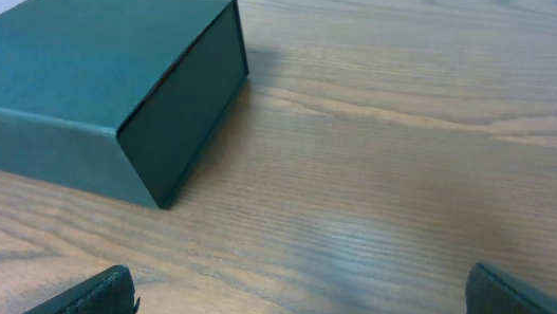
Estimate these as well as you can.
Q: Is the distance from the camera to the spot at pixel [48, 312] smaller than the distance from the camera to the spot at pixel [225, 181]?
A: Yes.
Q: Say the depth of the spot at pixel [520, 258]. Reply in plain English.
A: It's 21.8 cm away.
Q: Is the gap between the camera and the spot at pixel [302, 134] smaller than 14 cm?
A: No.
